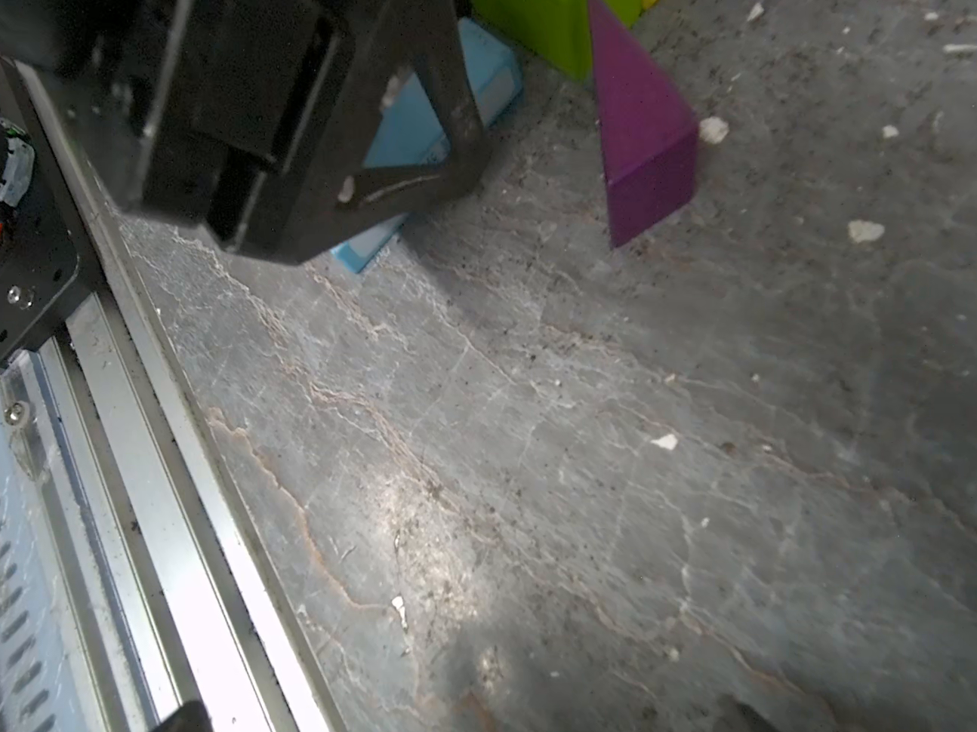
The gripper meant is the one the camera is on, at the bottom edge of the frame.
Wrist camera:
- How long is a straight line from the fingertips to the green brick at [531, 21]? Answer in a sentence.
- The green brick at [531, 21] is located 19.1 cm from the end effector's fingertips.
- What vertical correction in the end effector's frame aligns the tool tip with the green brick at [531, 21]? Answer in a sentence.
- The up/down move of the end effector in its own frame that lines it up with the green brick at [531, 21] is 12.7 cm up.
